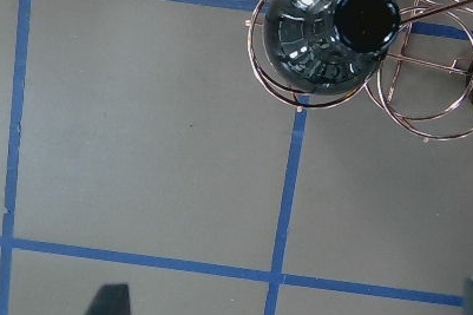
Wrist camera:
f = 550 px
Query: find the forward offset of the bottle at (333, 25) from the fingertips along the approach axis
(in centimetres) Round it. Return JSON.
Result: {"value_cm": 5}
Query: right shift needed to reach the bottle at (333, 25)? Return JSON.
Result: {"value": true}
